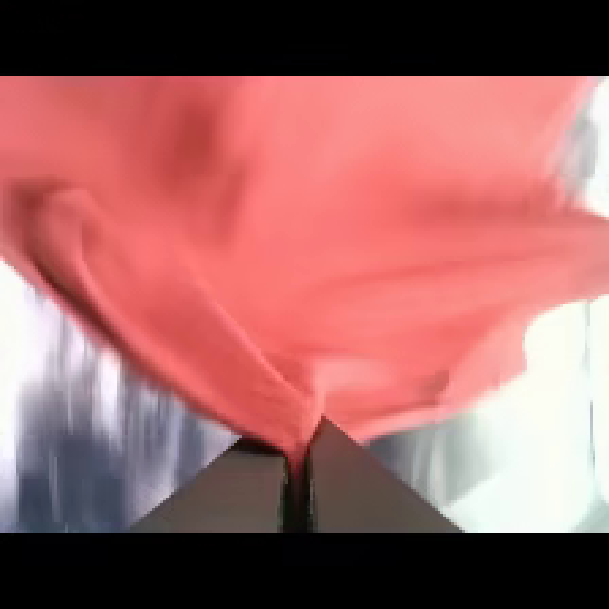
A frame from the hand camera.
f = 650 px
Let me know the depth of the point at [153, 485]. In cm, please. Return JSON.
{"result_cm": 38.9}
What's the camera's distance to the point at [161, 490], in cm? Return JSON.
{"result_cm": 39.2}
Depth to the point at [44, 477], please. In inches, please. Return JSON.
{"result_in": 13.6}
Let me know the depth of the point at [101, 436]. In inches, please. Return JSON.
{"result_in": 14.4}
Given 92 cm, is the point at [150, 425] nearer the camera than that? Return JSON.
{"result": true}
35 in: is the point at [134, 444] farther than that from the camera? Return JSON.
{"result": false}
